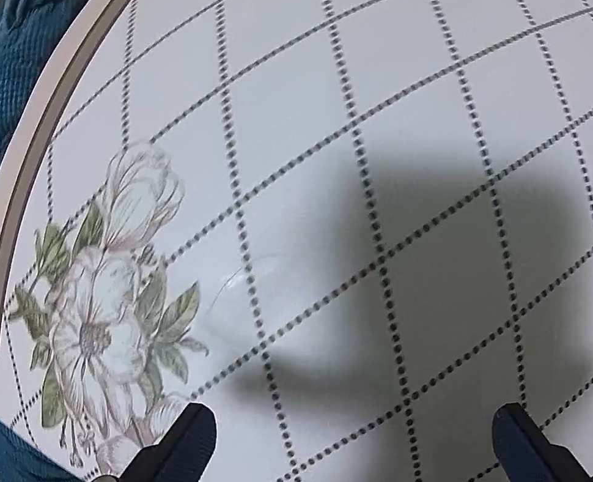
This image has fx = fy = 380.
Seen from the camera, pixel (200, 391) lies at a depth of 23.7 cm.
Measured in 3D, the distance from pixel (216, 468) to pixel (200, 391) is 6.0 cm.
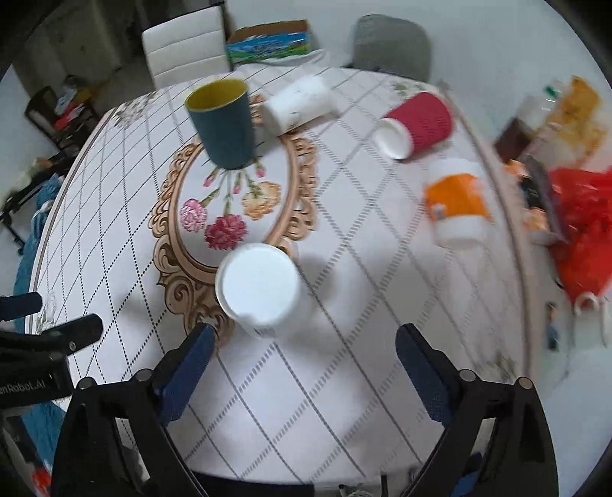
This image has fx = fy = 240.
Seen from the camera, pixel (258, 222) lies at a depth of 23.8 cm.
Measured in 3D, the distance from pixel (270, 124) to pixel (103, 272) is 29.1 cm.
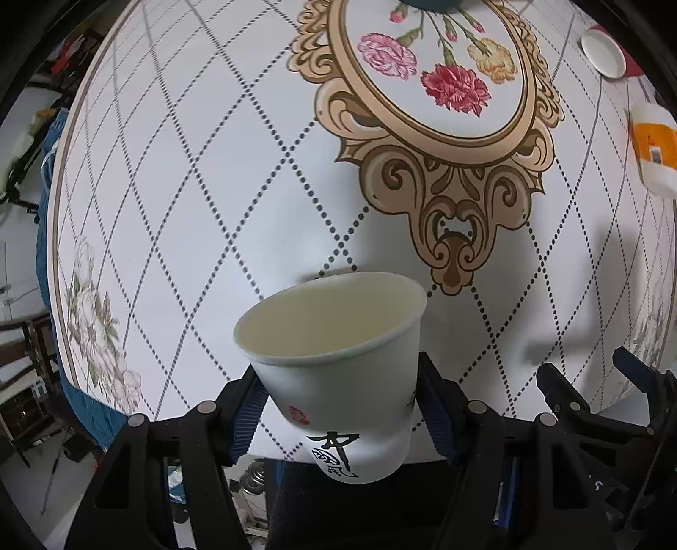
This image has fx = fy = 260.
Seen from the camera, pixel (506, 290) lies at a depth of 10.9 cm.
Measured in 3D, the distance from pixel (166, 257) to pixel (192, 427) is 10.1 cm.
